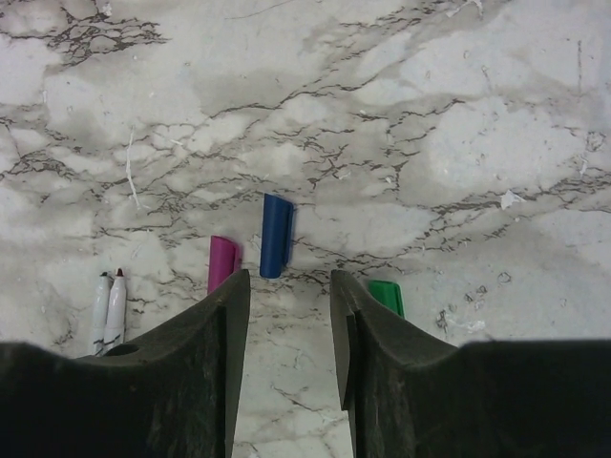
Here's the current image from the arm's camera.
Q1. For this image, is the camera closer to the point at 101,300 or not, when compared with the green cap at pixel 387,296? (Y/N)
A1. N

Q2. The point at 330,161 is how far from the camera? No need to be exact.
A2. 7 inches

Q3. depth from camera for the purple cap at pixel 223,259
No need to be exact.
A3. 8 inches

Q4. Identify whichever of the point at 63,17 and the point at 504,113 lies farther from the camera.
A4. The point at 63,17

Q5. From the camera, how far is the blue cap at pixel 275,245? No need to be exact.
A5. 7 inches

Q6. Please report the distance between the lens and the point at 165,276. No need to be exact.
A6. 8 inches

